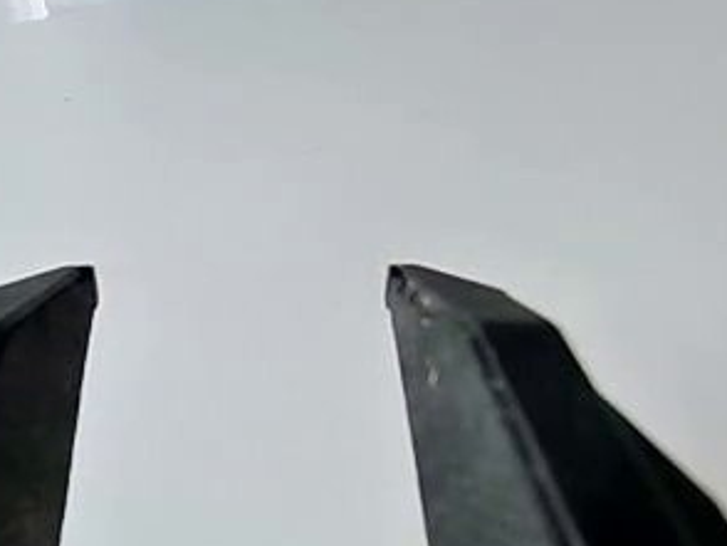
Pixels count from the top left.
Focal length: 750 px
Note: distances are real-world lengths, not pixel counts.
Q: Please compute the straight-line distance between pixel (243,16) and pixel (11,329). Roughly is fine.
A: Approx. 312mm.
Q: What's the range from the camera to pixel (280,134)? Roughly is fine.
A: Approx. 262mm.
Q: How much greater is the camera distance to pixel (80,127) than to pixel (11,329)? Roughly is fine.
A: Approx. 199mm.
